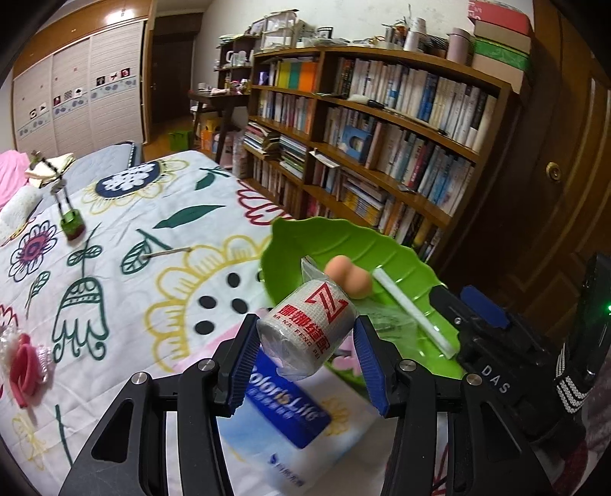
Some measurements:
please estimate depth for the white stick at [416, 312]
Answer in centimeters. Approximately 22.4 centimeters.
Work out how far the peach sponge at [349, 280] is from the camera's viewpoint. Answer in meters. Approximately 0.234 meters.
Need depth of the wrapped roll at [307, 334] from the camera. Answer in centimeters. Approximately 10.0 centimeters.
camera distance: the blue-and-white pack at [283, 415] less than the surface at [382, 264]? Yes.
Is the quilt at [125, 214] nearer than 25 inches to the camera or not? Yes.
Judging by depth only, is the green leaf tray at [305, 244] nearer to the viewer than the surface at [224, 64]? Yes.
